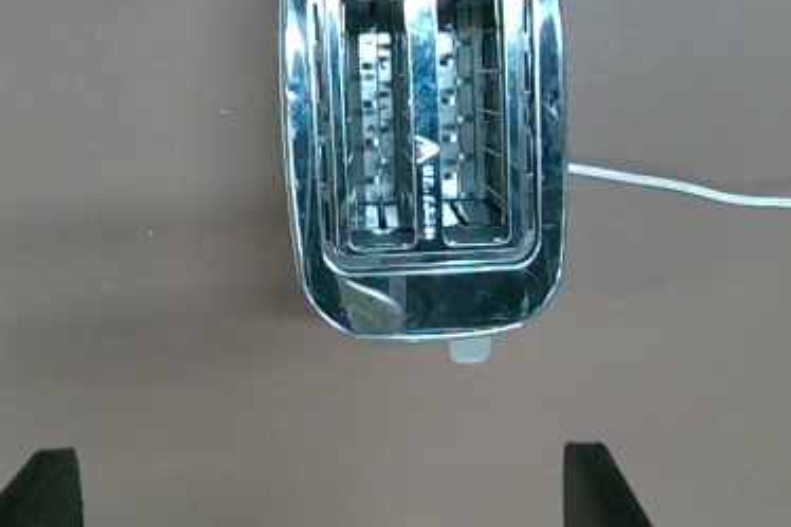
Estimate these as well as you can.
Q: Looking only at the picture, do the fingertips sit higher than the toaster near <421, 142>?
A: No.
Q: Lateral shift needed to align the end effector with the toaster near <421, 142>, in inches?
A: That's 1.5 in right.
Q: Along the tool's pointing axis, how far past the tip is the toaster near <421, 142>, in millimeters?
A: Still 289 mm.
